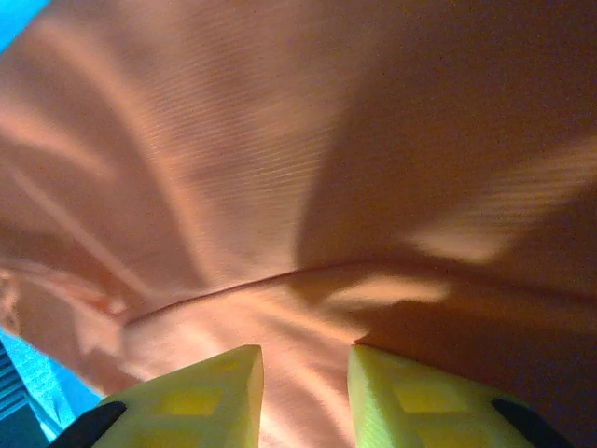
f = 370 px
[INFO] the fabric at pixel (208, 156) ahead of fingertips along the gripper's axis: 42 millimetres
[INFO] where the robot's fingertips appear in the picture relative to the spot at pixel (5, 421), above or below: above
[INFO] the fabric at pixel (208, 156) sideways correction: left 30 millimetres
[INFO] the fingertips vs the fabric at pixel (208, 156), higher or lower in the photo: lower
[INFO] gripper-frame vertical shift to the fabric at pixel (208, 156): up 42 millimetres
